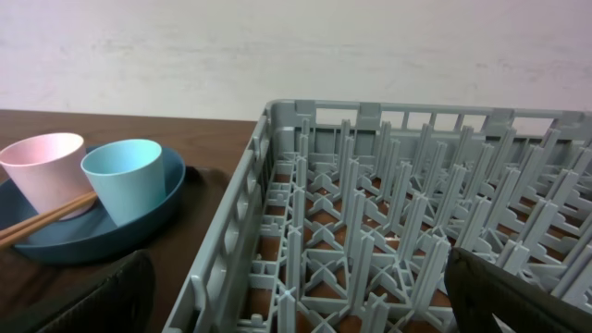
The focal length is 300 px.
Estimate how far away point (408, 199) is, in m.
0.40
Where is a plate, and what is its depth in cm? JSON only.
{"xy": [95, 240], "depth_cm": 27.4}
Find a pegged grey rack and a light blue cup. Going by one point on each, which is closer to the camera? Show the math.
Pegged grey rack: at (437, 178), depth ~ 38.6 cm
Light blue cup: at (128, 188), depth ~ 29.1 cm
Compare the depths: 29.1 < 38.6
Closer to the camera: light blue cup
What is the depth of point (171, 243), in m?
0.33
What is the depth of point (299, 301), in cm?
25.1
